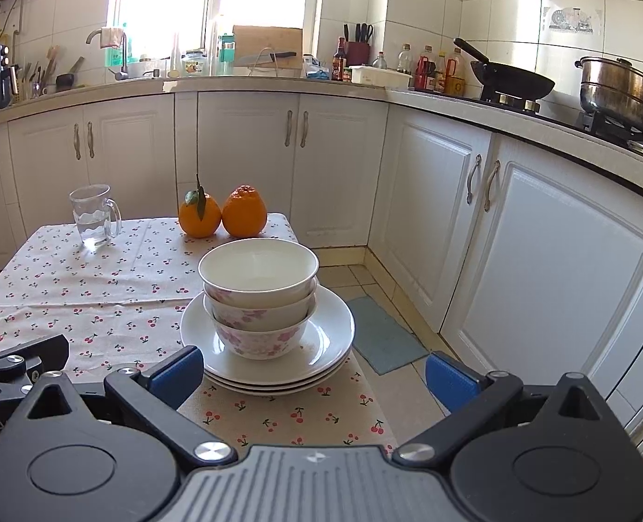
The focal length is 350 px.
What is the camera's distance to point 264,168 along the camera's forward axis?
131.1cm

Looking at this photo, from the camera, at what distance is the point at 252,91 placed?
3.759ft

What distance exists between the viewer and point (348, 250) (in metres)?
1.609

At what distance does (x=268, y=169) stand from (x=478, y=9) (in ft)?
4.368

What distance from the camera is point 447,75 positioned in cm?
143.6

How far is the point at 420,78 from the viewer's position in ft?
4.603

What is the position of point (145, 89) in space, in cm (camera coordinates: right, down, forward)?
(-61.1, -60.8, 99.2)

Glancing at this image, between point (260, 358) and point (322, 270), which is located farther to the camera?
point (322, 270)

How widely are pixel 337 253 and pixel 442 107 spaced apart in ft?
2.802

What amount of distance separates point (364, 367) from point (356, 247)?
667 mm

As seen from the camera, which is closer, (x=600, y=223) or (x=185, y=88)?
(x=600, y=223)

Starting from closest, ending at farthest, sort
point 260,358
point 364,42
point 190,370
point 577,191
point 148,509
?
point 148,509 < point 190,370 < point 260,358 < point 577,191 < point 364,42

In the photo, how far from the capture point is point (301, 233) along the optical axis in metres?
1.499

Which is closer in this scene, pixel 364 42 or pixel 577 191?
pixel 577 191

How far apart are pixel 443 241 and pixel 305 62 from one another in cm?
112.5

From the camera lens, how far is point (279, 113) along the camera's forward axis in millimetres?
1218

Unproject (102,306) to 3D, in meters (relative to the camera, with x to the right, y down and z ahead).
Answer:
(-0.293, 0.060, 0.395)

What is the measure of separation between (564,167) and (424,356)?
796 mm

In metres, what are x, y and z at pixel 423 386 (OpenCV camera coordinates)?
(0.328, 0.403, 1.030)

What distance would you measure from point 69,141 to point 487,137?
1.413m

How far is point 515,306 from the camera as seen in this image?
0.775 meters

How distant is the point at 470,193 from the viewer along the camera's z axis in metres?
0.897

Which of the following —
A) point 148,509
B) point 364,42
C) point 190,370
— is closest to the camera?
point 148,509
